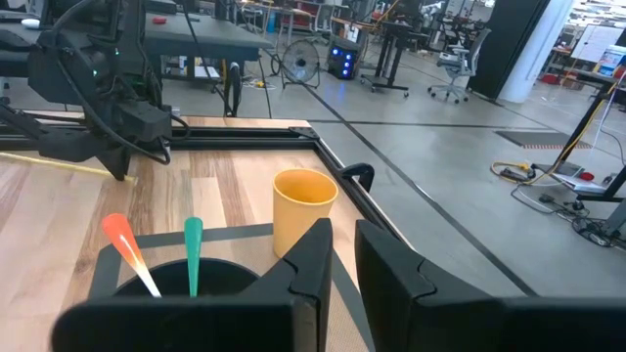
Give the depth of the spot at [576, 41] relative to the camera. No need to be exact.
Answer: approx. 4.71 meters
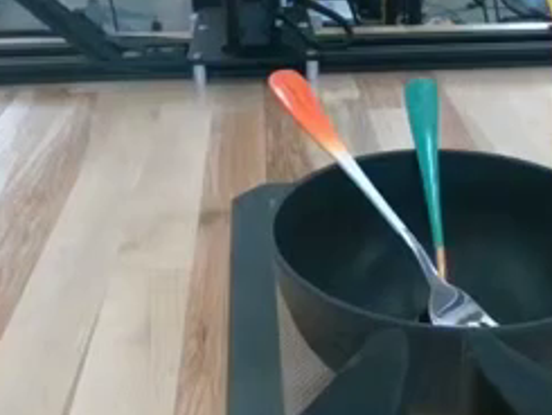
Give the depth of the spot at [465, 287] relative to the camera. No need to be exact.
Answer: approx. 0.34 meters
